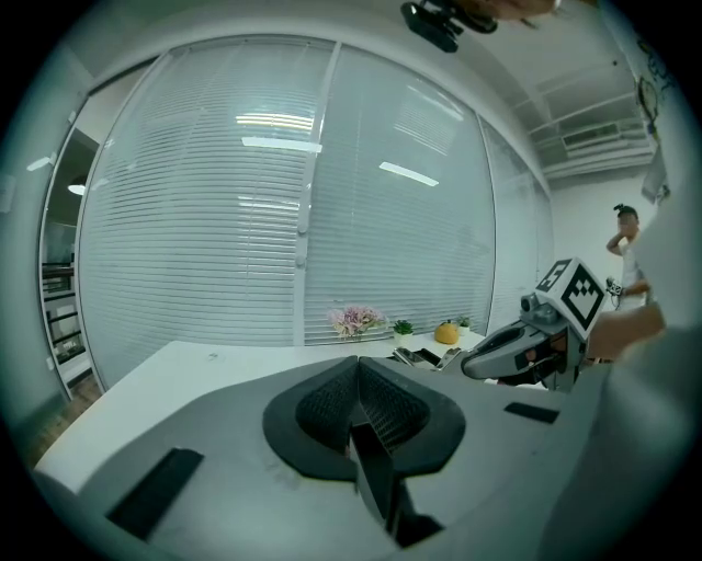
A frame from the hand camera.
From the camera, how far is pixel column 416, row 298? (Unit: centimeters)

roughly 65.7 cm

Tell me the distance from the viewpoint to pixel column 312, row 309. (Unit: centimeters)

roughly 52.7 cm

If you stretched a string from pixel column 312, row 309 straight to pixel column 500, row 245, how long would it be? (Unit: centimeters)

roughly 120.8 cm

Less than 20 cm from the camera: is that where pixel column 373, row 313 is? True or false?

false

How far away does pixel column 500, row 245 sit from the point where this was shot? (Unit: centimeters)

roughly 87.2 cm

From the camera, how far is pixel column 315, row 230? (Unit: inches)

roughly 20.2 in

